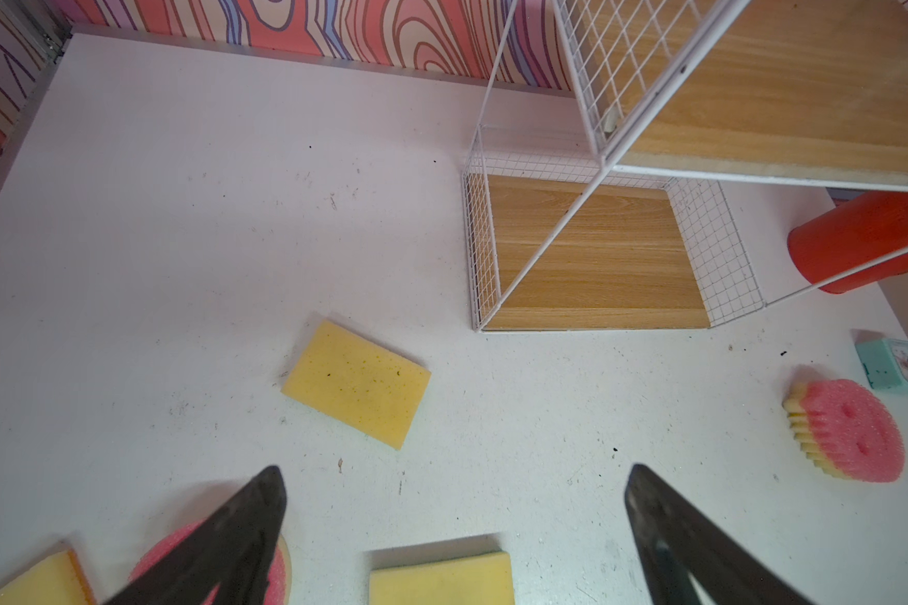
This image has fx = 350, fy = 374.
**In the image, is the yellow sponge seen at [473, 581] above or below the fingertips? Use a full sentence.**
The yellow sponge seen at [473, 581] appears below the fingertips in the image.

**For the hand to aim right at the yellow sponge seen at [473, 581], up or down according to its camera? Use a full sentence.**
Pointing the TCP at the yellow sponge seen at [473, 581] means moving it in the image down.

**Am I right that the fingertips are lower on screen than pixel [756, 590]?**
Nope.

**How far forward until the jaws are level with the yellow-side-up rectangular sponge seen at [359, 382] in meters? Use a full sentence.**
The fingertips would come level with the yellow-side-up rectangular sponge seen at [359, 382] after a forward move of 0.181 m.

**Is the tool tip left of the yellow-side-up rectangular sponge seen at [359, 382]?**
Nope.

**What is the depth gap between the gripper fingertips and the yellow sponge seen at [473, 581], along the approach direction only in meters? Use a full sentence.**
The approach-axis offset between the TCP and the yellow sponge seen at [473, 581] is 0.085 m.

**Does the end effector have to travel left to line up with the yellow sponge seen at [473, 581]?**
Nope.

